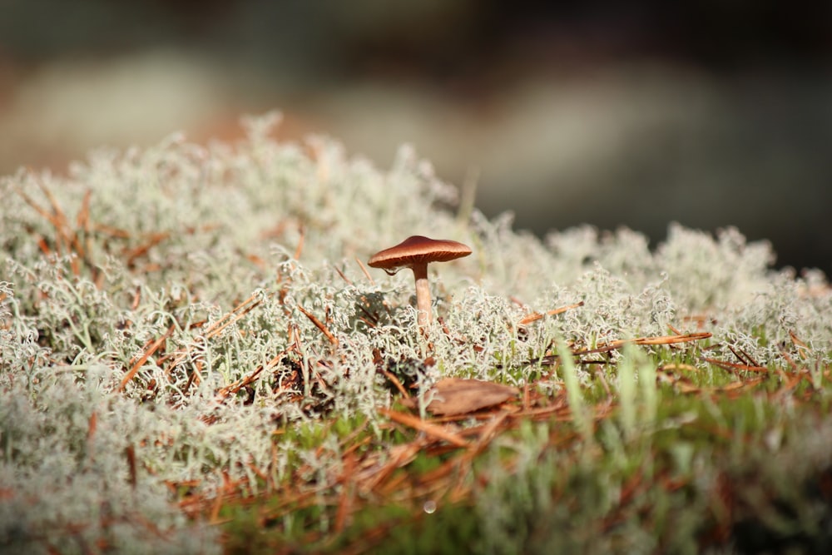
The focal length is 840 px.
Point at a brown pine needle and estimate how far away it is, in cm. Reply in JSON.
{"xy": [425, 427], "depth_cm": 19.1}
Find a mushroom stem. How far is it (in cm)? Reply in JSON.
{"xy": [422, 294], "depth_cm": 23.9}
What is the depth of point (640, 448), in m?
0.17
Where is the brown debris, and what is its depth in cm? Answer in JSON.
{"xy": [465, 396], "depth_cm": 20.0}
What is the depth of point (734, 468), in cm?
15.8
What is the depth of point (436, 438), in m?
0.19
